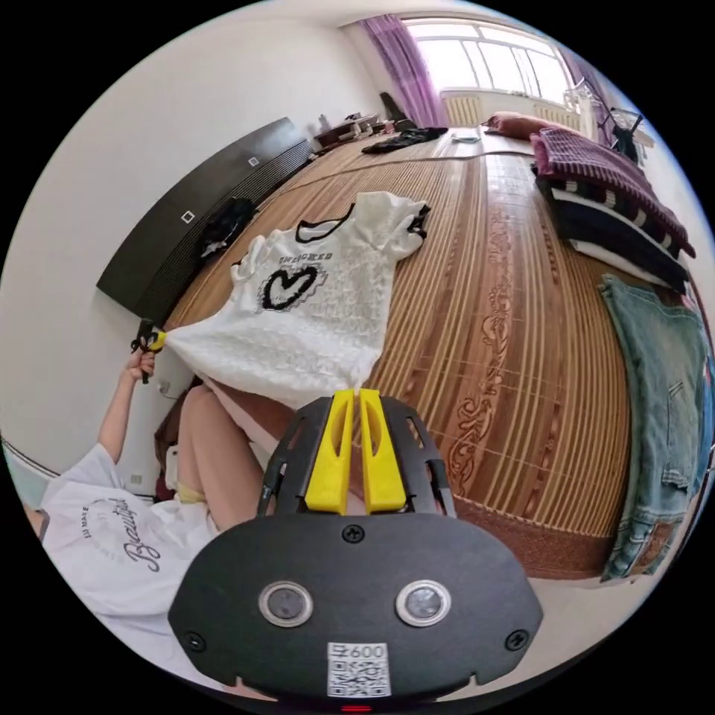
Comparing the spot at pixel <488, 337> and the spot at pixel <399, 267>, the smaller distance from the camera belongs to the spot at pixel <488, 337>.
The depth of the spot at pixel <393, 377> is 34.5 cm.
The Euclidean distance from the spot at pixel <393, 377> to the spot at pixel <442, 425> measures 11.2 cm.
